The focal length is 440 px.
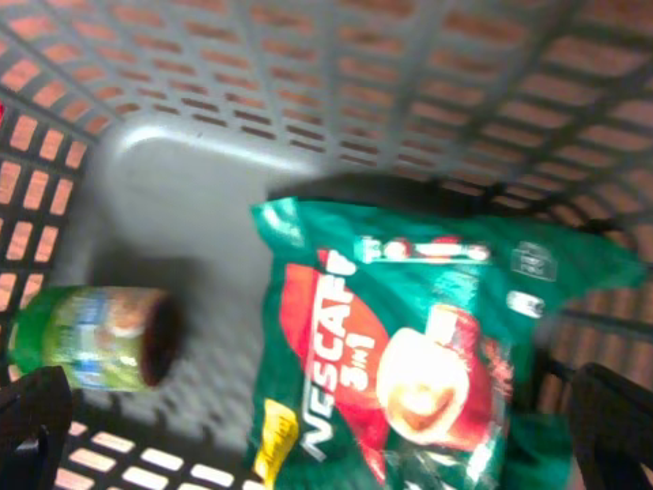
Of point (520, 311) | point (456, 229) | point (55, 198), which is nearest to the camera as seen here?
point (520, 311)

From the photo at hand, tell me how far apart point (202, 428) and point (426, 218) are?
223 millimetres

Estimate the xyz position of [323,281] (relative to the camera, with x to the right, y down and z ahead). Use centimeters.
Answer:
(-0.2, 2.3, 27.8)

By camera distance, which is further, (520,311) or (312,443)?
(312,443)

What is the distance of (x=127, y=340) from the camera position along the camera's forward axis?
0.895ft

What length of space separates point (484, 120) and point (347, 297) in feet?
0.401

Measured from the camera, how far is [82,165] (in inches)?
12.51

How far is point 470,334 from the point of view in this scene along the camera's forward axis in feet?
0.689

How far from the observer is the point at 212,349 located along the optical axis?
0.325 meters

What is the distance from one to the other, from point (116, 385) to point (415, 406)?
186 millimetres

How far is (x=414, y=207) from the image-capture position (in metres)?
0.315

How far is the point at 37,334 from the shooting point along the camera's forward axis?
10.99 inches

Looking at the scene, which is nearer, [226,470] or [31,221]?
[31,221]

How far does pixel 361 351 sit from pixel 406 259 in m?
0.061

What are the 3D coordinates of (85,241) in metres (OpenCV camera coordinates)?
(-0.182, -0.003, 0.333)

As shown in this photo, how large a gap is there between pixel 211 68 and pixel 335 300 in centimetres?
14.5

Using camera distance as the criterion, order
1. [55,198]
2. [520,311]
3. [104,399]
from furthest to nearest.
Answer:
[104,399], [55,198], [520,311]

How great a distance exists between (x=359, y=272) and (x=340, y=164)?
97 mm

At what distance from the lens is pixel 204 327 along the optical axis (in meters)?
0.327

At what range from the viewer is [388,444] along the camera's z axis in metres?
0.230

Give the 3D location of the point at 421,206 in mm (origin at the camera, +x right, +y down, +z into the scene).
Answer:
(68, -28, 315)

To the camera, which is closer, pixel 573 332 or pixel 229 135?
pixel 573 332

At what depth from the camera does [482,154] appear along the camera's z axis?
0.238m
